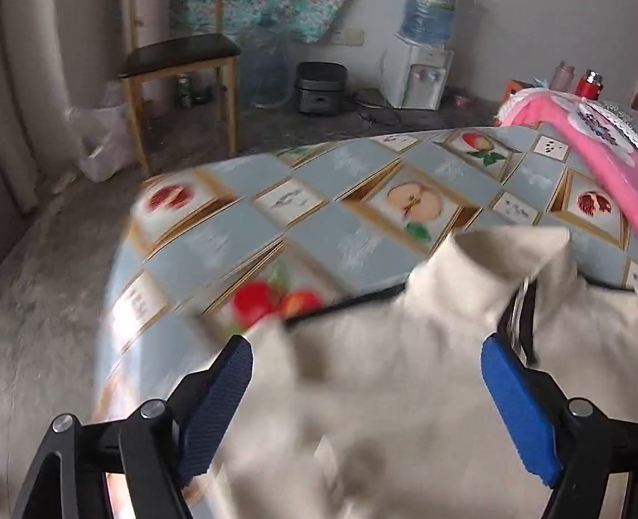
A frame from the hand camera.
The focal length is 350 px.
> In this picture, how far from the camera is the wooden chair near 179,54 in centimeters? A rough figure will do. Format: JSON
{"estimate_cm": 97}
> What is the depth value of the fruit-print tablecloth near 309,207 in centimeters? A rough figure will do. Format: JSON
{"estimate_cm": 39}
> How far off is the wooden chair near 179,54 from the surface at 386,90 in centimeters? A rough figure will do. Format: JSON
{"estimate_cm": 117}
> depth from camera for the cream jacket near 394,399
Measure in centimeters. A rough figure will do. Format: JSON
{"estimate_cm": 23}
